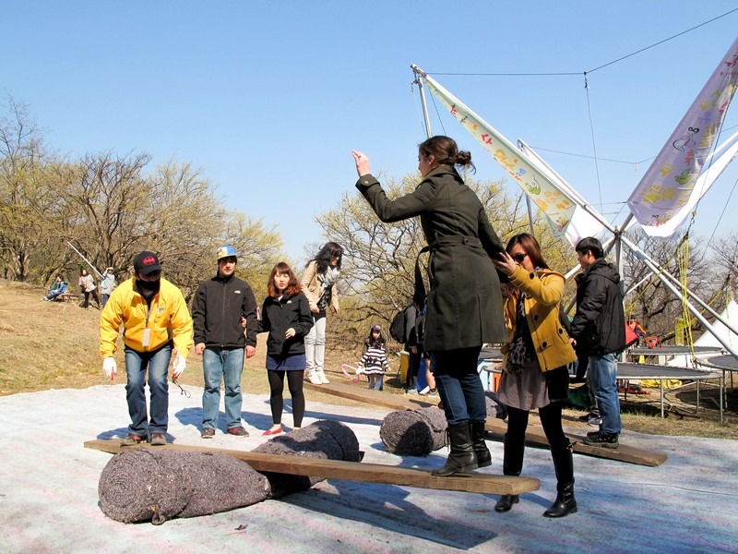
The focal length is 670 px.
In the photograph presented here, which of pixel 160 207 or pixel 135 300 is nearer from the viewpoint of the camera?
pixel 135 300

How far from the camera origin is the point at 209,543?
3.79 m

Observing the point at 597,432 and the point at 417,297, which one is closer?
the point at 417,297

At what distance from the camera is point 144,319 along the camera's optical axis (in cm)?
611

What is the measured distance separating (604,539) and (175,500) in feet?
8.56

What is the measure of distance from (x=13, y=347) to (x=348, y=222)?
61.3 ft

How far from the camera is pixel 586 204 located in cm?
1537

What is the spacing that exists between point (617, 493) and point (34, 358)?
39.8 feet

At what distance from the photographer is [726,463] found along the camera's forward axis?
19.7 feet

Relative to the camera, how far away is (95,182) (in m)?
34.0

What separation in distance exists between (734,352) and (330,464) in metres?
8.99

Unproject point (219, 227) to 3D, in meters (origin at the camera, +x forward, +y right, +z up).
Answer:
(38.16, -8.60, 2.83)

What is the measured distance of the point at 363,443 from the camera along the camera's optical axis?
272 inches

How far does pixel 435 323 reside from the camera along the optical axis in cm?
382

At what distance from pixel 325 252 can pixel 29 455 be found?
4653 mm

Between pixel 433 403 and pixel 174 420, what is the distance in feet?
11.1

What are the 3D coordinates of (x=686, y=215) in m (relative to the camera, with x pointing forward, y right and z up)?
(11.52, 5.51, 1.06)

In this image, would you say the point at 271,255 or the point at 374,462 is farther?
the point at 271,255

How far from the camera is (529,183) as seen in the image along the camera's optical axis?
51.4ft

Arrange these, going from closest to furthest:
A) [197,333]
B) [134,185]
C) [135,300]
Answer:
[135,300] < [197,333] < [134,185]

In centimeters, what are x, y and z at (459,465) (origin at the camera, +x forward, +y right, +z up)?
(374, 51, -106)

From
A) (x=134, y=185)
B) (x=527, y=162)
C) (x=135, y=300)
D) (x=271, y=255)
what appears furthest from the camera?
(x=271, y=255)

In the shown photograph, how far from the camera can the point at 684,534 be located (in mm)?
4004
